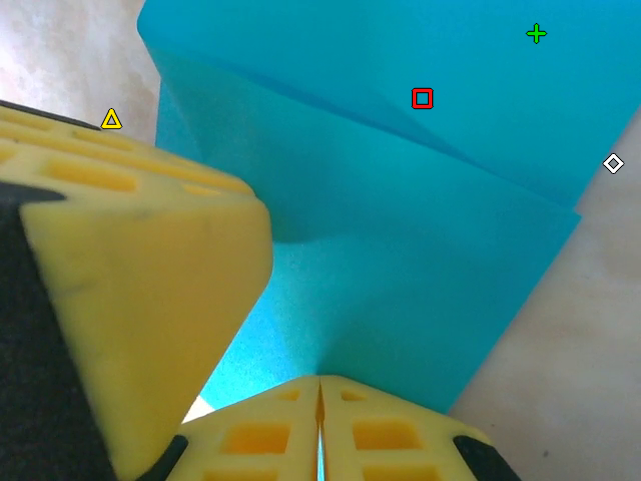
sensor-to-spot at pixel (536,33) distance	0.055 metres
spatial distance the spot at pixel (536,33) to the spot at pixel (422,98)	0.018 metres
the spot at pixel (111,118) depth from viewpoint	0.118 metres
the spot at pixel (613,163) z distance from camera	0.054 metres
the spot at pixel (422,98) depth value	0.065 metres
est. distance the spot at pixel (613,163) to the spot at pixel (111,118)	0.125 metres
